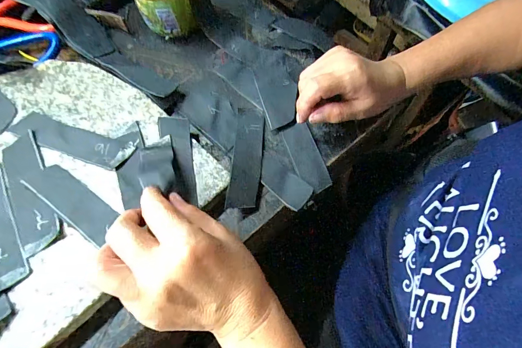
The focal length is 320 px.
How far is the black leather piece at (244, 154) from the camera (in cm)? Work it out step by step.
Edges: (254, 109), (239, 210)
Actual size ≈ 10.6 cm
Size in pixels = √((254 - 239)² + (210 - 109)²) = 102 px
Distance = focal length · actual size / size in pixels = 320 · 10.6 / 102 = 33.3 cm
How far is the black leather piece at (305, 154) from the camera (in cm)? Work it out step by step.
Edges: (291, 125), (320, 191)
Actual size ≈ 7.5 cm
Size in pixels = √((320 - 291)² + (191 - 125)²) = 72 px
Distance = focal length · actual size / size in pixels = 320 · 7.5 / 72 = 33.3 cm
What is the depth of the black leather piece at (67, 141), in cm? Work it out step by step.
Edges: (7, 130), (137, 148)
Actual size ≈ 12.8 cm
Size in pixels = √((137 - 7)² + (148 - 130)²) = 131 px
Distance = focal length · actual size / size in pixels = 320 · 12.8 / 131 = 31.3 cm
